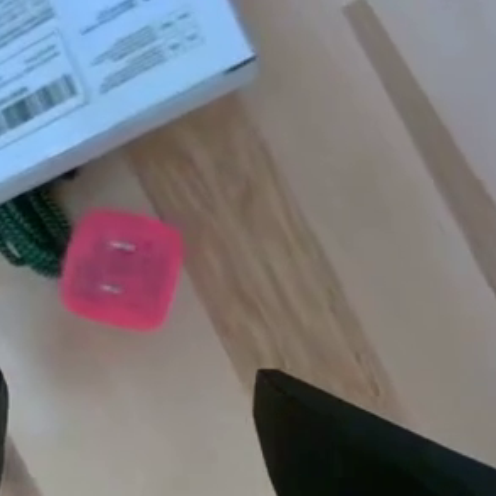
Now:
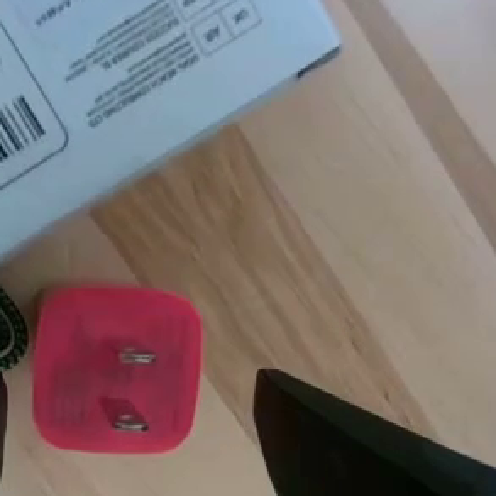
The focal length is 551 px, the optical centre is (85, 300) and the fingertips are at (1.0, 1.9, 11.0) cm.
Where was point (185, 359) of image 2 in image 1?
[169, 267]
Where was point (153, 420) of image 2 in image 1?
[142, 304]
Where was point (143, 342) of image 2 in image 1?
[141, 251]
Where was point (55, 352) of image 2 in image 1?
[82, 251]
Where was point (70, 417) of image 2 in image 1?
[85, 294]
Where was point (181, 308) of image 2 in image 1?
[173, 234]
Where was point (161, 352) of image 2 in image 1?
[153, 259]
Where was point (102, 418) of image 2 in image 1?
[108, 299]
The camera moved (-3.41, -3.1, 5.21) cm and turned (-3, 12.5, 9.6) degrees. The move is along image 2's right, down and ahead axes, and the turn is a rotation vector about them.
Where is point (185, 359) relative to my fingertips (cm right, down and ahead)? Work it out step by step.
In image 1: (169, 267)
Lens distortion: small
Without the rotation = (169, 267) rotated by (3, -12.5, -9.6) degrees = (40, 235)
Disparity in x = 40 − 185 = -145 px
Pixels from centre = 40 − 85 = -45 px
Depth = (focal length × move right − pixels from centre × move ahead) / disparity = (551 × (-3.41) − (-45) × 5.21) / (-145) = (-1878.91 − (-234.45)) / (-145) = -1644.46 / (-145) = 11.3 cm
Right of the camera = (x − centre x) × depth / focal length = (185 − 85) × 11.3 / 551 = 2.1 cm
Down from the camera = (y − centre y) × depth / focal length = (359 − 300) × 11.3 / 551 = 1.2 cm
Offset = (right, down, depth) − fingertips = (2.1, 1.2, 11.3) − (1.0, 1.9, 11.0) = (1.1, -0.7, 0.3) cm
Between the fingers? maybe
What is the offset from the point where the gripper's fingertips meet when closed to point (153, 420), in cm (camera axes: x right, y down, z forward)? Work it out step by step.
In image 1: (142, 304)
Lens distortion: small
Without the rotation = (142, 304) rotated by (3, -12.5, -9.6) degrees = (19, 276)
Disparity in y = 276 − 420 = -144 px
Pixels from centre = 276 − 300 = -24 px
Depth = (focal length × move down − pixels from centre × move ahead) / disparity = (551 × (-3.1) − (-24) × 5.21) / (-144) = (-1708.1 − (-125.04)) / (-144) = -1583.06 / (-144) = 11.0 cm
Right of the camera = (x − centre x) × depth / focal length = (153 − 85) × 11.0 / 551 = 1.4 cm
Down from the camera = (y − centre y) × depth / focal length = (420 − 300) × 11.0 / 551 = 2.4 cm
Offset = (right, down, depth) − fingertips = (1.4, 2.4, 11.0) − (1.0, 1.9, 11.0) = (0.4, 0.5, 0.0) cm
Between the fingers? yes
